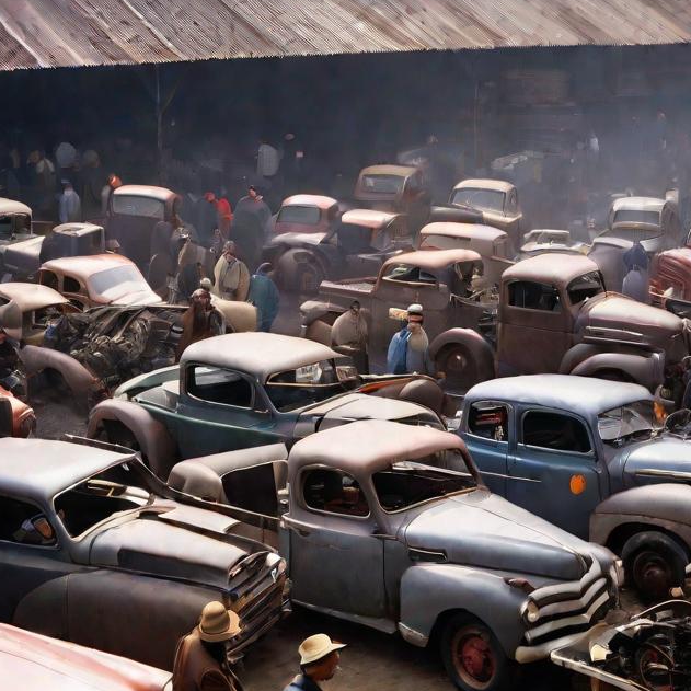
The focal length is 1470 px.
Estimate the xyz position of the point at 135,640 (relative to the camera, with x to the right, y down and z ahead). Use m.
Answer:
(-1.38, 1.93, 9.69)

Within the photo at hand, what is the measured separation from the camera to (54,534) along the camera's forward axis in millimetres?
10043

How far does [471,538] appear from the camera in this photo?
1009 cm

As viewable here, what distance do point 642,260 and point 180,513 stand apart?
11.1 metres

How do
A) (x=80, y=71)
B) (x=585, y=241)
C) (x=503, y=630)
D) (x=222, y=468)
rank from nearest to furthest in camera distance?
(x=503, y=630)
(x=222, y=468)
(x=585, y=241)
(x=80, y=71)

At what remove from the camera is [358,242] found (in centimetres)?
2304

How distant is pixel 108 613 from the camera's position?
9727 millimetres

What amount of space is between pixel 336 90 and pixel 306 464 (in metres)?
24.5

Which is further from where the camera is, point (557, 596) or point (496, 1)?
point (496, 1)

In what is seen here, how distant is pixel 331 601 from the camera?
34.7 feet

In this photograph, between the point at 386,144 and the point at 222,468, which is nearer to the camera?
the point at 222,468

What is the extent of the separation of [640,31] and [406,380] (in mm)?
20852

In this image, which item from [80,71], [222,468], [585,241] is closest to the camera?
[222,468]

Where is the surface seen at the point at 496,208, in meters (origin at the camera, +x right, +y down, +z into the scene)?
(2.55, -2.31, 24.86)

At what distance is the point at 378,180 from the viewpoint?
84.5 feet

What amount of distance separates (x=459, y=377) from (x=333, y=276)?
6.37 metres

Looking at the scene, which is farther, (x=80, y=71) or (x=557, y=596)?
(x=80, y=71)

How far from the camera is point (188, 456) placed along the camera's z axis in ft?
43.4

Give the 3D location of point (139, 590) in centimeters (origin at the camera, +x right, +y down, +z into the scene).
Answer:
(-135, 161, 971)

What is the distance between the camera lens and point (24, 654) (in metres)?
8.01

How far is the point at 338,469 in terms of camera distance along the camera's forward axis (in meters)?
10.6

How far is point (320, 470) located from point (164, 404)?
3.13 m

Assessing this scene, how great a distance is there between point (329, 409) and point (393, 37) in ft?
60.1
